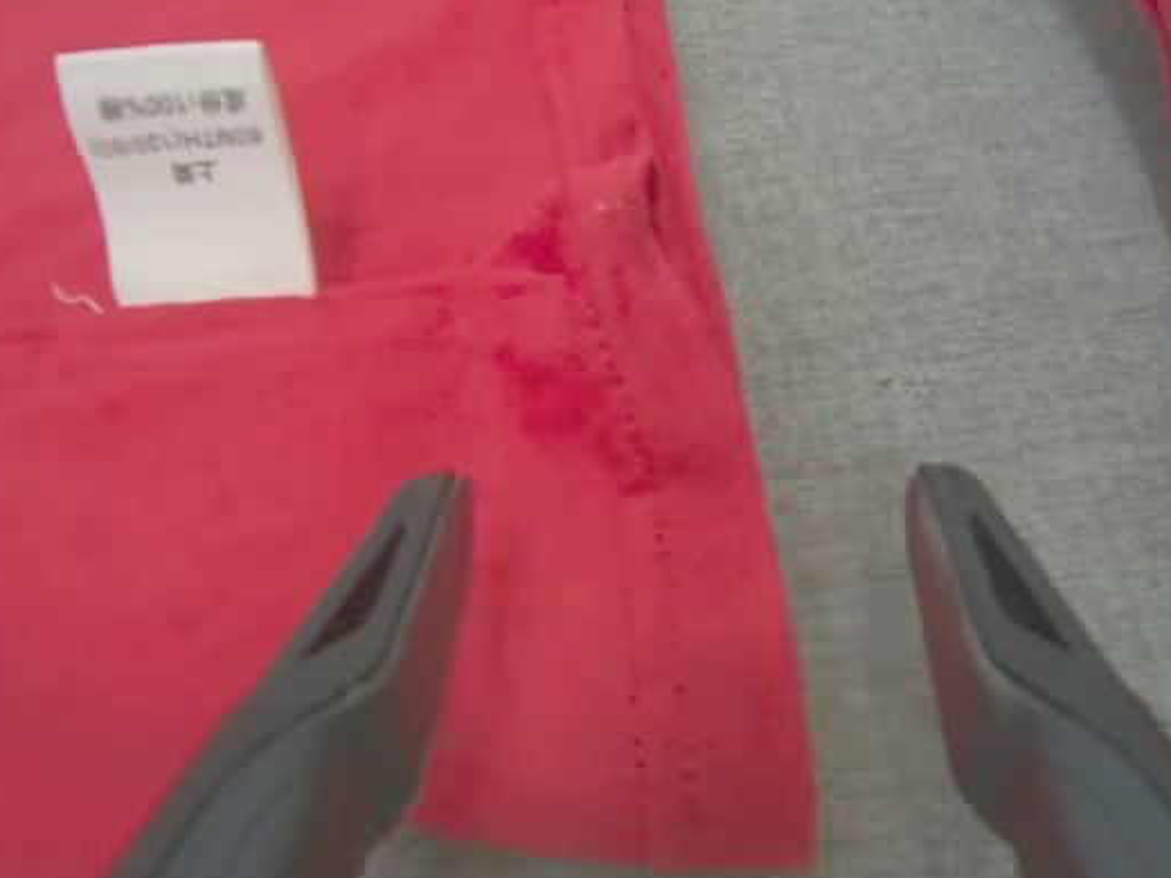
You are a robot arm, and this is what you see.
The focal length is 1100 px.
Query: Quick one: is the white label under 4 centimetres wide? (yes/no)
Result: yes
